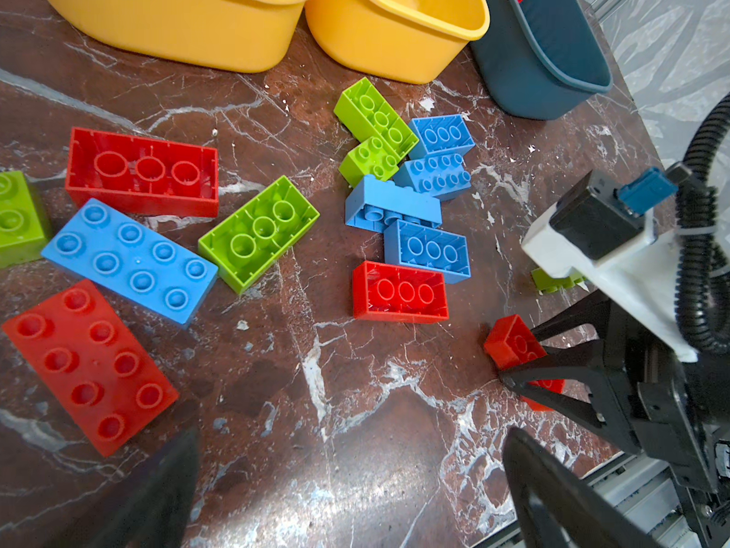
Which of the red lego at 82,350 or the green brick at 256,234 could be slid left, as the camera sees it, without getting any closer to the other?

The red lego.

Putting the green brick at 256,234 into the spot the blue brick at 103,246 currently occupies means moving it which way in the image, left or right?

Left.

Turning the image 90 degrees counterclockwise, in which half would the red lego at 82,350 land, top or bottom?

Bottom.

Pushed sideways the short way to the frame's border, which border does the blue brick at 103,246 hit, left or right?

Left.

